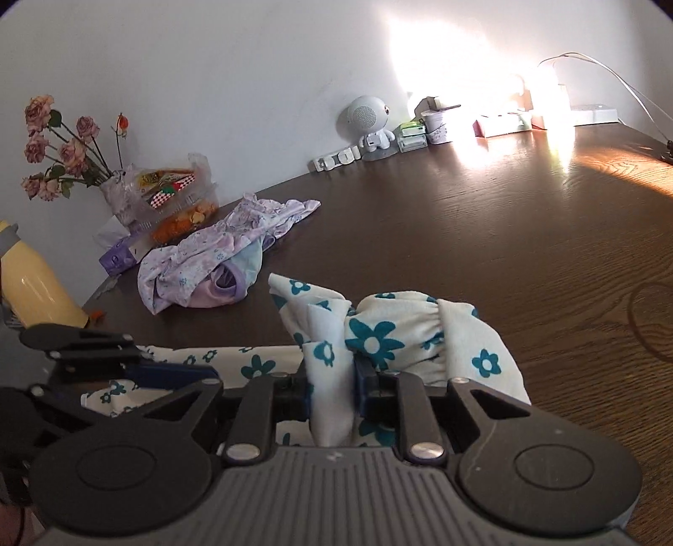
Where in the image can you see a floral garment? Answer in JSON. Answer: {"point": [391, 332]}
Give a pixel on the white figurine, and its distance along the optical axis in centimetres. Answer in JSON. Answer: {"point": [372, 126], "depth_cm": 56.0}
Locate a dark wooden table and estimate the distance from the camera (centimetres). Answer in JSON. Answer: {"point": [484, 235], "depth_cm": 27.5}
I'm trying to tell which is farther from the camera, the surface at 453,52 or the crumpled lilac garment. Answer in JSON. Answer: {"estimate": "surface at 453,52"}
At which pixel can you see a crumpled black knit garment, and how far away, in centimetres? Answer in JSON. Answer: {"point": null, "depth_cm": null}
